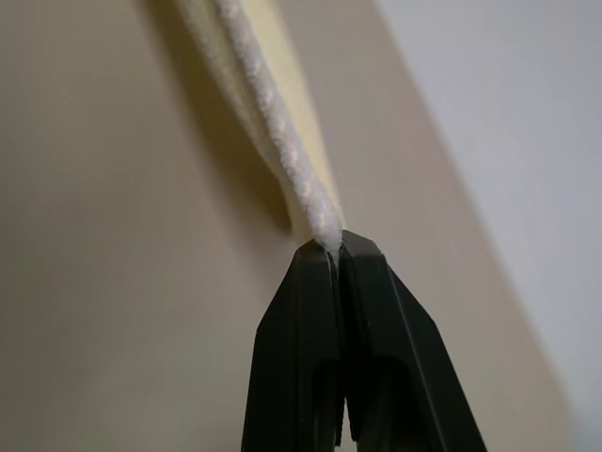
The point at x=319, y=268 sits 73mm from the camera.
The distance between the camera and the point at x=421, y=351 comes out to 61mm.
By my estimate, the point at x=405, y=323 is 63mm from the camera.
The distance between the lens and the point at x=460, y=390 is 58mm.
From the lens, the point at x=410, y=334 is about 62mm away.
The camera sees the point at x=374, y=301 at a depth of 65mm.
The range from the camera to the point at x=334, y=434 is 61mm.
